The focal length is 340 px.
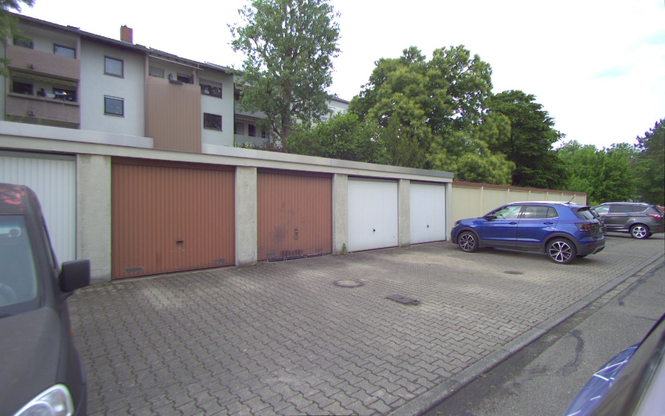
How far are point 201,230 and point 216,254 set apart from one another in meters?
0.64

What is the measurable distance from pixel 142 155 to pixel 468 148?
2113 cm

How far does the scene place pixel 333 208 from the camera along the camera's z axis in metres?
9.95

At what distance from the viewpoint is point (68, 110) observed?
21.3 metres

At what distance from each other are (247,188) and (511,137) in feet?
99.5

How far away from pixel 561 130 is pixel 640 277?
95.2 feet

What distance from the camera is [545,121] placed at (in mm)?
29135

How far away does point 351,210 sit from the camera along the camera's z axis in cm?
1045

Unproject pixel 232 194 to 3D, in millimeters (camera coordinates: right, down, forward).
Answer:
(-2231, -208, 8005)

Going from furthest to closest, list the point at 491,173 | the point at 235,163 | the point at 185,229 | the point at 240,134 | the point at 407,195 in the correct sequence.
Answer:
the point at 240,134
the point at 491,173
the point at 407,195
the point at 235,163
the point at 185,229

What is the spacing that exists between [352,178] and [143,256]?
598 cm

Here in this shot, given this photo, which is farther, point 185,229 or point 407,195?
point 407,195

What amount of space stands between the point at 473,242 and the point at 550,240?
2138 mm

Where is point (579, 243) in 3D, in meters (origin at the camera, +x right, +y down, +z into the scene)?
(6.37, 0.97, 8.71)

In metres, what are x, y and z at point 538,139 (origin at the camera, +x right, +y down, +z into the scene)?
(19.38, -5.66, 31.63)

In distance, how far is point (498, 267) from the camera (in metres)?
8.38

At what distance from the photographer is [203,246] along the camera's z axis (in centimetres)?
755

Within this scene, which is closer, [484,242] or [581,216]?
[581,216]

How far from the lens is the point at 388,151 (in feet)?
69.5

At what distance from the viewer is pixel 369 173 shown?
10765 mm

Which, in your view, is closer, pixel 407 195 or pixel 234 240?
pixel 234 240

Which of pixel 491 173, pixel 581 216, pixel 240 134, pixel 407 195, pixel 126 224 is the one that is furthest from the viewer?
pixel 240 134

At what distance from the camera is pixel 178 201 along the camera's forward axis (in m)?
7.23
